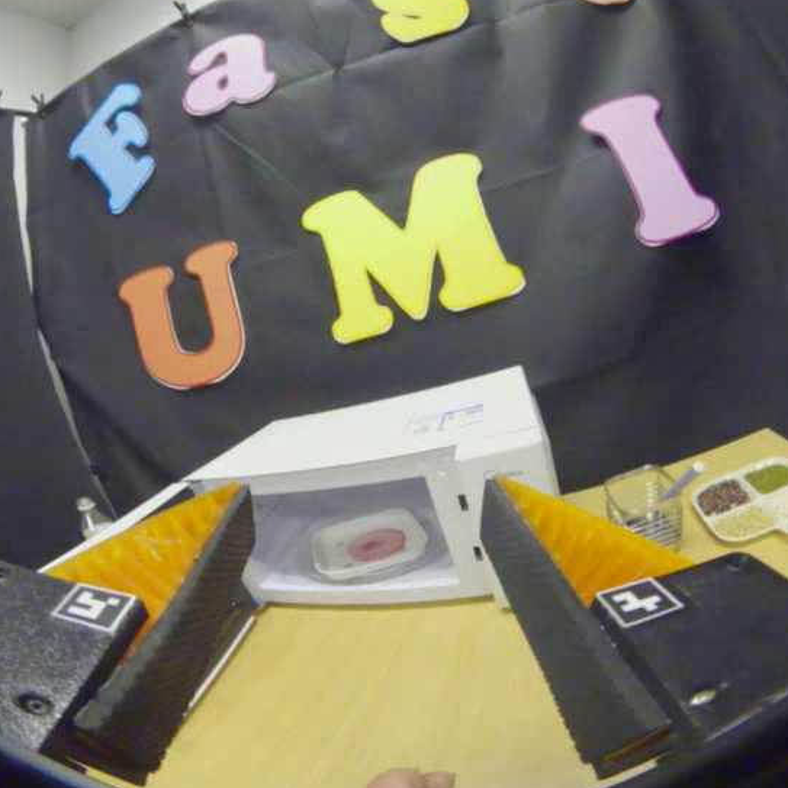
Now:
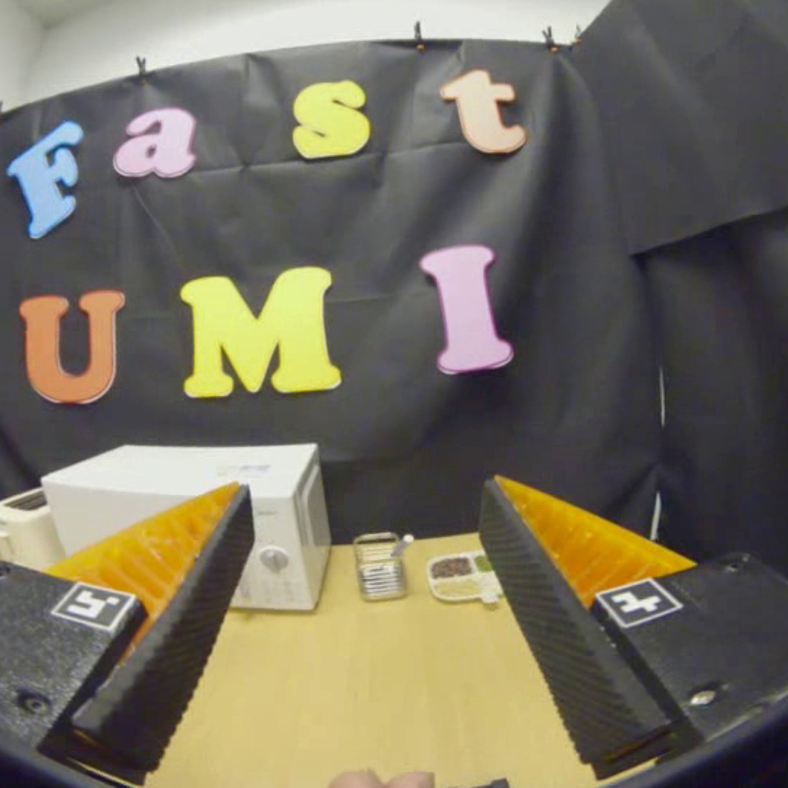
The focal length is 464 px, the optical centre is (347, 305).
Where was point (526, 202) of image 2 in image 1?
[667, 46]
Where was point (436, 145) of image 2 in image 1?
[545, 5]
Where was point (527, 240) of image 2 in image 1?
[686, 83]
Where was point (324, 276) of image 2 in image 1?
[471, 161]
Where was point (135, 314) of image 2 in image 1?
[254, 260]
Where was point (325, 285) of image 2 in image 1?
[476, 171]
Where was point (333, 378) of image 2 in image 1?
[515, 279]
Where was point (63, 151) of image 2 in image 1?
[123, 115]
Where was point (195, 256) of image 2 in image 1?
[308, 176]
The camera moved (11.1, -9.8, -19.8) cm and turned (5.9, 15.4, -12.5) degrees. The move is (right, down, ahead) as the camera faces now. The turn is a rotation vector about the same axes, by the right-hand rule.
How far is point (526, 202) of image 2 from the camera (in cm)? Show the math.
Match in image 1: (667, 46)
Lens distortion: too large to triangulate
Depth ≈ 101.2 cm
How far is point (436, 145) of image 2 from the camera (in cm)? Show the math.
Match in image 1: (545, 5)
Lens distortion: too large to triangulate
Depth ≈ 105.2 cm
